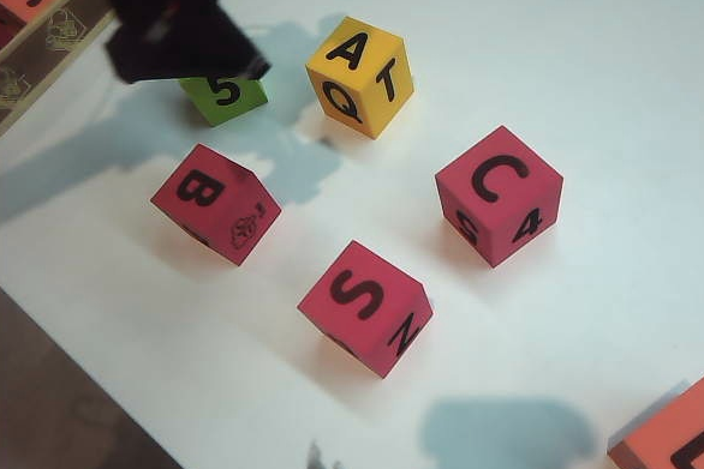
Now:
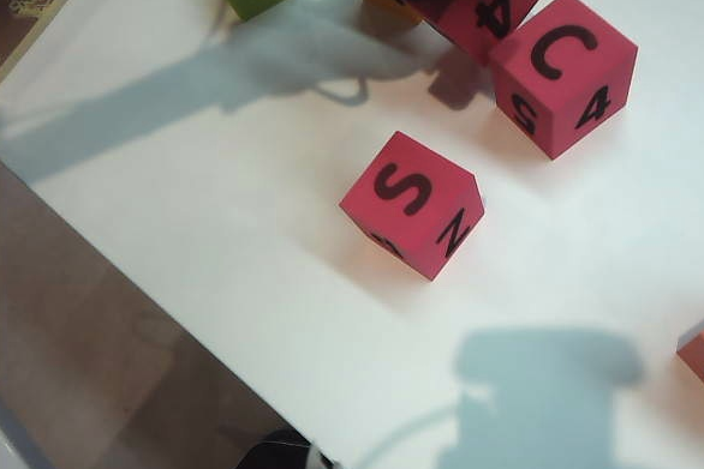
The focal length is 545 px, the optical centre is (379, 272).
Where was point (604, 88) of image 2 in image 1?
[536, 210]
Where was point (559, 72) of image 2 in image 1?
[496, 196]
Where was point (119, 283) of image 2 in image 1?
[64, 359]
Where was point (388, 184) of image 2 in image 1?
[344, 289]
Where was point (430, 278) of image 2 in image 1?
[382, 376]
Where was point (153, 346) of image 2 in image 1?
[95, 426]
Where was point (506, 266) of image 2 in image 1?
[453, 366]
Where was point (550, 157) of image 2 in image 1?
[492, 265]
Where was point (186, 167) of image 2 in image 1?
[150, 260]
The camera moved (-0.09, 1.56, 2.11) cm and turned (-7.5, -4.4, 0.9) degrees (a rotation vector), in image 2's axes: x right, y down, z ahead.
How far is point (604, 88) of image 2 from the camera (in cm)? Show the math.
Match in image 1: (536, 210)
Lens distortion: small
With the camera's turn undone = (536, 210) rotated by (7.5, 4.4, -0.9) degrees = (585, 131)
Parallax in y = 131 − 88 = 43 px
Pixels from centre = 131 − 272 = -141 px
Depth = (focal length × move down − pixels from centre × move ahead) ÷ parallax = (545 × 1.56 − (-141) × 2.11) ÷ 43 = (850.2 − (-297.51)) ÷ 43 = 1147.71 ÷ 43 = 26.7 cm
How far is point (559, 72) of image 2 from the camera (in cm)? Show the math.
Match in image 1: (496, 196)
Lens distortion: small
With the camera's turn undone = (496, 196) rotated by (7.5, 4.4, -0.9) degrees = (543, 117)
Parallax in y = 117 − 72 = 45 px
Pixels from centre = 117 − 272 = -155 px
Depth = (focal length × move down − pixels from centre × move ahead) ÷ parallax = (545 × 1.56 − (-155) × 2.11) ÷ 45 = (850.2 − (-327.05)) ÷ 45 = 1177.25 ÷ 45 = 26.2 cm
